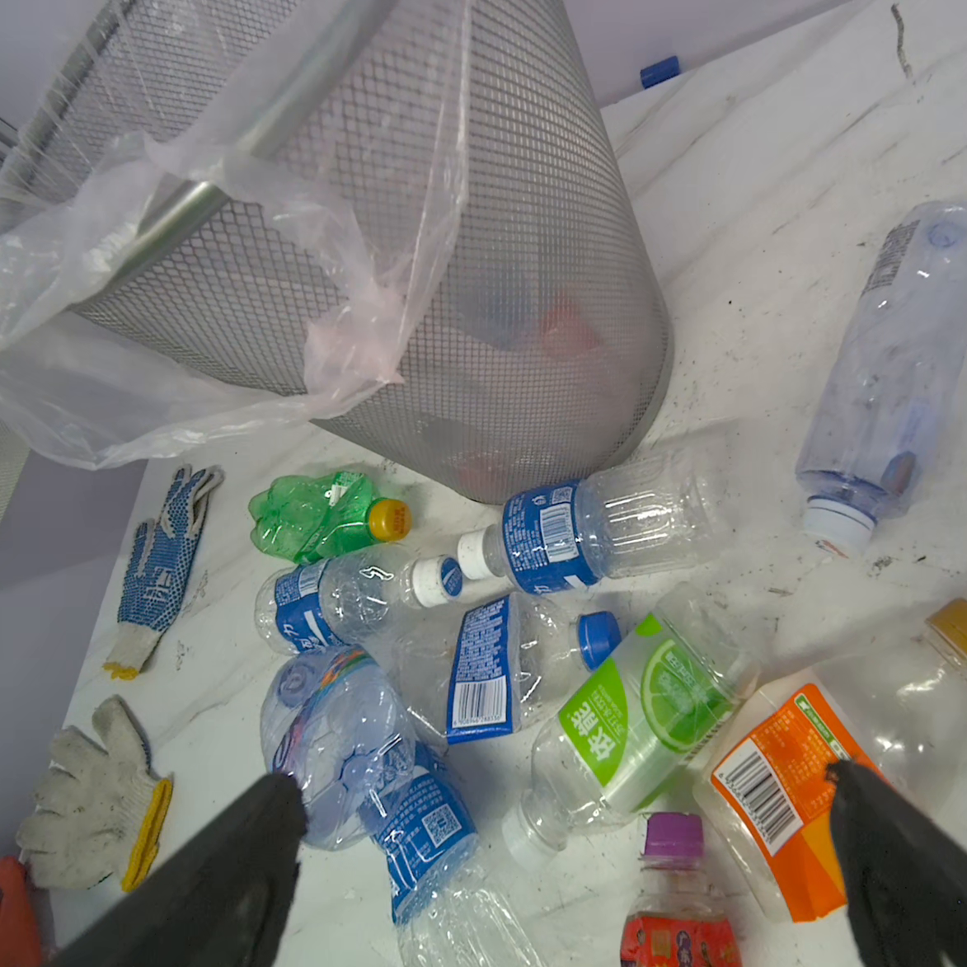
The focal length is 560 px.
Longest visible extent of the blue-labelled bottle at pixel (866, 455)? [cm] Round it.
It measures roughly 18 centimetres.
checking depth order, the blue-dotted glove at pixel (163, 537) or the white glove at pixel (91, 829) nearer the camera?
The white glove is nearer the lens.
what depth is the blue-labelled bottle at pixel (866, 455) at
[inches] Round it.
Roughly 11 inches.
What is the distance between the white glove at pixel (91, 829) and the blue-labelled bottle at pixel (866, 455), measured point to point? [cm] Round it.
It's about 68 centimetres.
